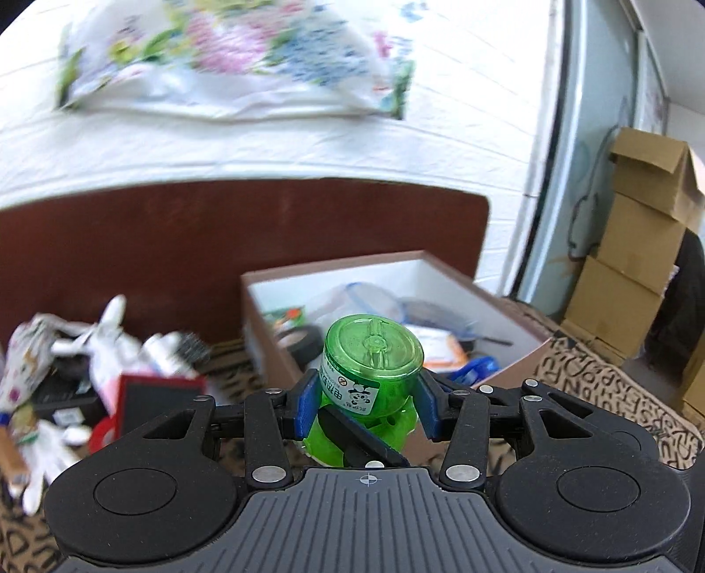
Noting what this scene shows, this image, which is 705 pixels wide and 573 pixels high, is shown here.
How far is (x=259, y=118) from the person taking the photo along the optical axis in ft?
1.090

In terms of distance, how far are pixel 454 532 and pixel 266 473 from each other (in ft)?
0.131

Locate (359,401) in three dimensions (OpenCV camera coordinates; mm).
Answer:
(-3, 41, 129)

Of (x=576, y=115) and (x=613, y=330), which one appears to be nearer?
(x=576, y=115)

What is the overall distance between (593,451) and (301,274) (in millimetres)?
404

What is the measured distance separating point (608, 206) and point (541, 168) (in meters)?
0.711

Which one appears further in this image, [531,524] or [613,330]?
[613,330]

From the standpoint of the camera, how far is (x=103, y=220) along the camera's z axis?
0.273 metres

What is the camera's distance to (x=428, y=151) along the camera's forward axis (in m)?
0.510

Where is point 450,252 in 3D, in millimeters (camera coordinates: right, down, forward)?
(153, -87, 586)

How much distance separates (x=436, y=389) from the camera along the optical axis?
0.383 ft

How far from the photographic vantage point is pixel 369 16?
0.941ft

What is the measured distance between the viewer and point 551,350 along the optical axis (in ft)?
1.775

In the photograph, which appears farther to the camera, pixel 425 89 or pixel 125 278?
pixel 425 89

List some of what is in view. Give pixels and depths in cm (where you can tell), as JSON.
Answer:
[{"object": "floral pouch", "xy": [22, 357]}, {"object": "black tape roll", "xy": [300, 341], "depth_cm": 37.0}, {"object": "red-framed black case", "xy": [150, 396], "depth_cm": 27.8}, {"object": "open brown box", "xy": [335, 264], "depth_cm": 45.5}]

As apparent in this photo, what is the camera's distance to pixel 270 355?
0.318 meters

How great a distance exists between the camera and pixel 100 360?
26.8 cm

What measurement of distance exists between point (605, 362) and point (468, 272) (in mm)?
348
